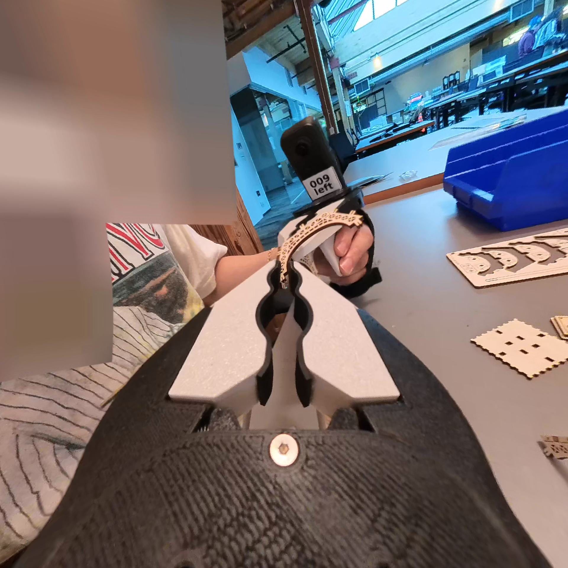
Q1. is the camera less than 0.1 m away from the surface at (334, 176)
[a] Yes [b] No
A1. [b] No

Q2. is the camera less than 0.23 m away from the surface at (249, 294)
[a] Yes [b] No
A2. [a] Yes

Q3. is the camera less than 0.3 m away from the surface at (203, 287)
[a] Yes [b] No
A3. [b] No

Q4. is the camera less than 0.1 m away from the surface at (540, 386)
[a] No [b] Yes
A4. [a] No

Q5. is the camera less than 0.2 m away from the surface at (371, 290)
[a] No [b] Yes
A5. [a] No

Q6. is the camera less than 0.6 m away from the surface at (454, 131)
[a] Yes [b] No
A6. [b] No

